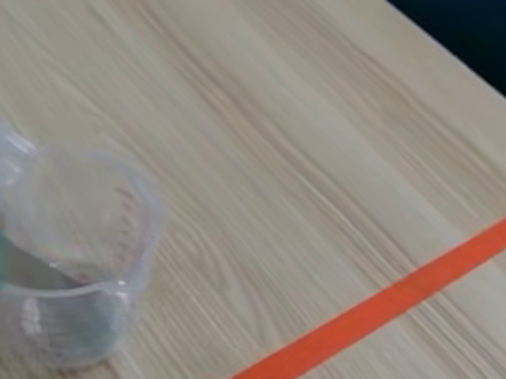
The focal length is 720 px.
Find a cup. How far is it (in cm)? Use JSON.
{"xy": [83, 218], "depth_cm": 40.4}
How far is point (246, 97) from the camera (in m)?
0.55
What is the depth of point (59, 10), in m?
0.57
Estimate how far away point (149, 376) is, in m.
0.38
